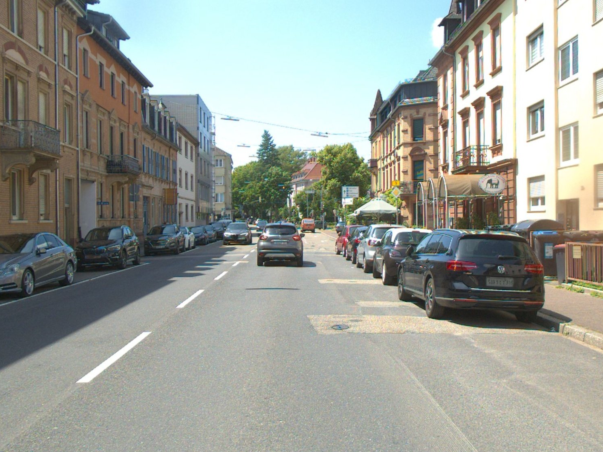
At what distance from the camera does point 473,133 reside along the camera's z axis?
34091mm

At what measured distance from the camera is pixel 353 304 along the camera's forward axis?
512 inches

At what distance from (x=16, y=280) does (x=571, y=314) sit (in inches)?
460

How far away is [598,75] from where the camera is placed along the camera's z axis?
20.3 meters

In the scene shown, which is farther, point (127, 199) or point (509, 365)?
point (127, 199)

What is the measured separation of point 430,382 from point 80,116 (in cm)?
2868

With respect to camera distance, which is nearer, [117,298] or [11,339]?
[11,339]

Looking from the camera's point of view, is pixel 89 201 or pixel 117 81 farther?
pixel 117 81

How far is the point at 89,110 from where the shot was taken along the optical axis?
33262mm

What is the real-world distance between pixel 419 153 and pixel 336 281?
38.7 meters

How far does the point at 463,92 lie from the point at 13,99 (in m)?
22.8

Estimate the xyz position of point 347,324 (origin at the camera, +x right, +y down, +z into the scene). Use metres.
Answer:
(0.72, 1.47, 10.27)

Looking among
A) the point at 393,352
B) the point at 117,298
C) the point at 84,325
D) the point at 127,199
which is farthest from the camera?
the point at 127,199

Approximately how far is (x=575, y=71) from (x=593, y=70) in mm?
1994

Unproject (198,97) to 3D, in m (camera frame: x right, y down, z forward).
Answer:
(-11.36, -13.53, 72.03)

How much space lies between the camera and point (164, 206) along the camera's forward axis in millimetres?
53751

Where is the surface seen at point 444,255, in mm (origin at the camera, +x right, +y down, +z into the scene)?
(2256, 451, 10316)

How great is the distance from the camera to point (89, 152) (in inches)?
1301

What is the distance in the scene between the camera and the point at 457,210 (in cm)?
3742

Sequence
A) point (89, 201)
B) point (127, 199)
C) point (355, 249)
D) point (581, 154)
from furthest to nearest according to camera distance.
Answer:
point (127, 199)
point (89, 201)
point (355, 249)
point (581, 154)

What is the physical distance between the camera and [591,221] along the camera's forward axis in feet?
67.6

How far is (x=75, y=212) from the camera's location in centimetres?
3082

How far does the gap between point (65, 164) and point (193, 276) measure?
1261cm
